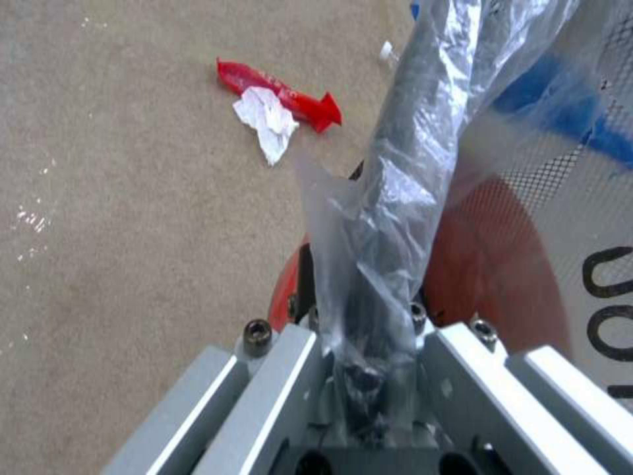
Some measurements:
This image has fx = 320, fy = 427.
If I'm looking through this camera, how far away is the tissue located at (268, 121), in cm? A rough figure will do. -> 56
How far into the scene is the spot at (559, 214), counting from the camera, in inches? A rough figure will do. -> 8
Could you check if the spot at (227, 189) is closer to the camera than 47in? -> yes
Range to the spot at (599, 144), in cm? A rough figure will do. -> 17
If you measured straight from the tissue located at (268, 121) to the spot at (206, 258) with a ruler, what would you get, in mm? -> 219
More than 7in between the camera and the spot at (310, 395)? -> no
